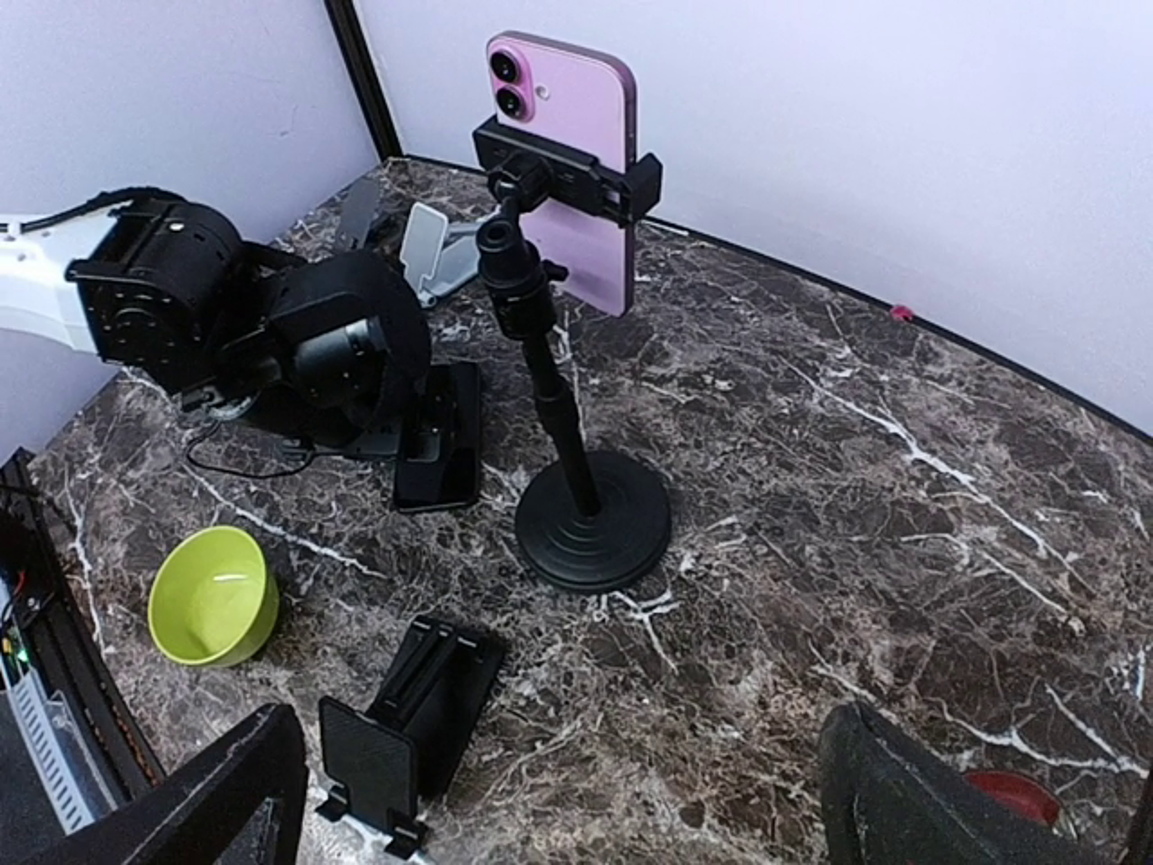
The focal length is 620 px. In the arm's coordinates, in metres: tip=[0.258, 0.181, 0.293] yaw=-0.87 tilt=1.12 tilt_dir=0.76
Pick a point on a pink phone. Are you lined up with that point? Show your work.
Pink phone: at (570, 94)
Going straight down, the gripper lands at: (624, 817)
Offset right in the image ≈ 0.007 m, after correcting for the viewing angle (in raw pixels, the point is left of the landing spot)
Offset up in the image ≈ 0.221 m
Image right, in the arm's axes = (cos(yaw), sin(yaw)) = (cos(-0.87), sin(-0.87)) = (0.645, -0.764)
Image up, in the arm's axes = (-sin(yaw), cos(yaw)) = (0.764, 0.645)
Move = offset right × image right + offset up × image up = 0.007 × (0.645, -0.764) + 0.221 × (0.764, 0.645) = (0.173, 0.137) m
New position = tip + move = (0.258, 0.181) + (0.173, 0.137) = (0.431, 0.318) m
Distance to move = √(0.173² + 0.137²) = 0.221 m
Lined up (within 0.02 m)? 0.221 ≥ 0.02, so no
